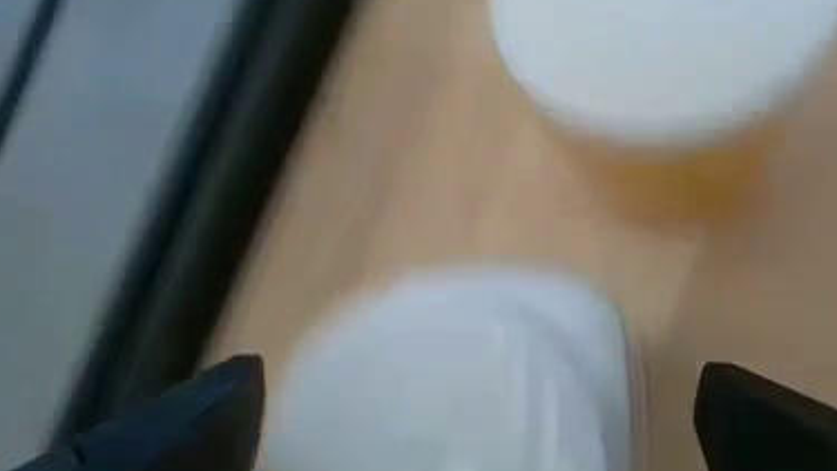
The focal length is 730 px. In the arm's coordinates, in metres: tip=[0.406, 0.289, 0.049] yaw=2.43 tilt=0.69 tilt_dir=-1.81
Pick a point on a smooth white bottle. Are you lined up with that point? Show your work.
Smooth white bottle: at (445, 463)
Spot straight below the gripper: (484, 395)
Offset right in the image ≈ -0.002 m
Offset up in the image ≈ -0.010 m
Image right, in the arm's axes = (cos(yaw), sin(yaw)) = (cos(2.43), sin(2.43)) = (-0.757, 0.653)
Image up, in the arm's axes = (-sin(yaw), cos(yaw)) = (-0.653, -0.757)
Move = offset right * image right + offset up * image up = -0.002 * (-0.757, 0.653) + (-0.010) * (-0.653, -0.757) = (0.008, 0.006) m
Goal = tip + move = (0.406, 0.289) + (0.008, 0.006) = (0.414, 0.295) m
Distance to move = sqrt(0.008^2 + 0.006^2) = 0.010 m
Lined up (within 0.02 m)? 0.010 < 0.02, so yes
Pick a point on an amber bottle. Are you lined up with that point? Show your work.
Amber bottle: at (675, 27)
Spot straight below the gripper: (484, 395)
Offset right in the image ≈ 0.032 m
Offset up in the image ≈ 0.045 m
Image right, in the arm's axes = (cos(yaw), sin(yaw)) = (cos(2.43), sin(2.43)) = (-0.757, 0.653)
Image up, in the arm's axes = (-sin(yaw), cos(yaw)) = (-0.653, -0.757)
Move = offset right * image right + offset up * image up = 0.032 * (-0.757, 0.653) + 0.045 * (-0.653, -0.757) = (-0.054, -0.013) m
Goal = tip + move = (0.406, 0.289) + (-0.054, -0.013) = (0.352, 0.276) m
Distance to move = sqrt((-0.054)^2 + (-0.013)^2) = 0.056 m
Lined up (within 0.02 m)? 0.056 >= 0.02, so no
